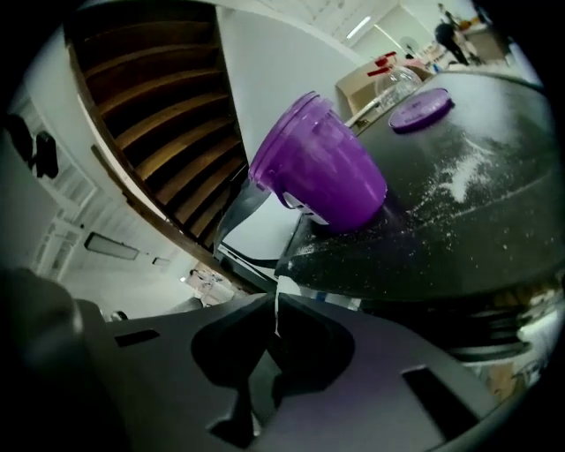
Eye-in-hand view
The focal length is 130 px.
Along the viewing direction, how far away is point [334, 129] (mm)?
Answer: About 114 mm.
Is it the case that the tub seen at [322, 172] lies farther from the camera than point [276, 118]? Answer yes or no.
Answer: no
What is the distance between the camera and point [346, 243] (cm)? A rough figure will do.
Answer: 18 cm from the camera.
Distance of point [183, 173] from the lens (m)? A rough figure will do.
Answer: Roughly 1.01 m.
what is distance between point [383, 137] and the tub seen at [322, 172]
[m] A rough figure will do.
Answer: 0.29 m
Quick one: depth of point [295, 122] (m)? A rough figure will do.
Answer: Maybe 0.11 m.
